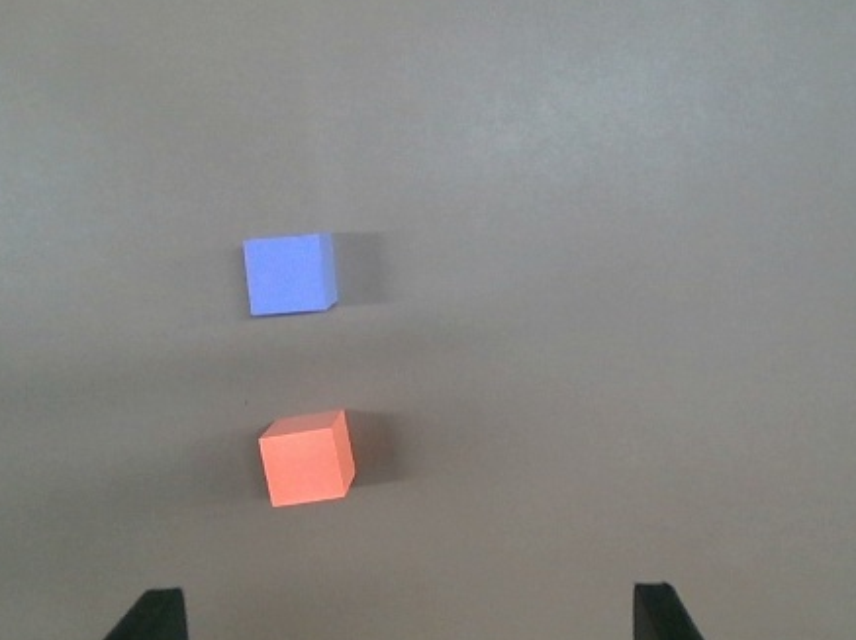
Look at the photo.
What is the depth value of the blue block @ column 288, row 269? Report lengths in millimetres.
596 millimetres

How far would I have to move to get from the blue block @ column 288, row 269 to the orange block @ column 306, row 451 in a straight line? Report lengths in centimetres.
14.9 centimetres

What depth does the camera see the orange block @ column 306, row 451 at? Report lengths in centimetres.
61.9 centimetres

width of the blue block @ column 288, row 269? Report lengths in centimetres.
6.7 centimetres

